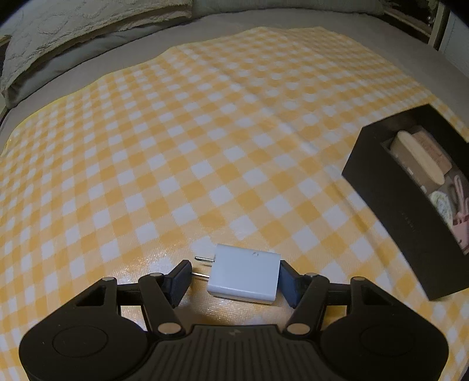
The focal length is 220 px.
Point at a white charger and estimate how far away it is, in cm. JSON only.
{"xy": [243, 274], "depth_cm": 13.9}
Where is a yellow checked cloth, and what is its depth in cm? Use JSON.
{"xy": [227, 140], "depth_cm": 24.4}
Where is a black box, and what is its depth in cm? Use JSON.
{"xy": [385, 185], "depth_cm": 16.2}
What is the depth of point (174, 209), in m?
0.201
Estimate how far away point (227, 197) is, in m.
0.207
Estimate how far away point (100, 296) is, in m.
0.082
